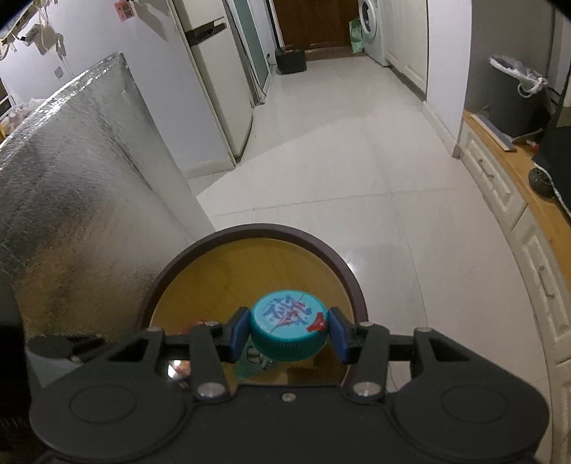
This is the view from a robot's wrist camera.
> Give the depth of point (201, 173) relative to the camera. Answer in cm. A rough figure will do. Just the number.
127
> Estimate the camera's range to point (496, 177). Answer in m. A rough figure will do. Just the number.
0.73
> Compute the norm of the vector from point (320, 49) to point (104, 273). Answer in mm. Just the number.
2990
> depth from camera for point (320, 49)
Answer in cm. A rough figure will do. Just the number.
228
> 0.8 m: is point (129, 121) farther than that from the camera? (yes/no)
No
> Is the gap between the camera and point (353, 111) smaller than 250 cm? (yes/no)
Yes
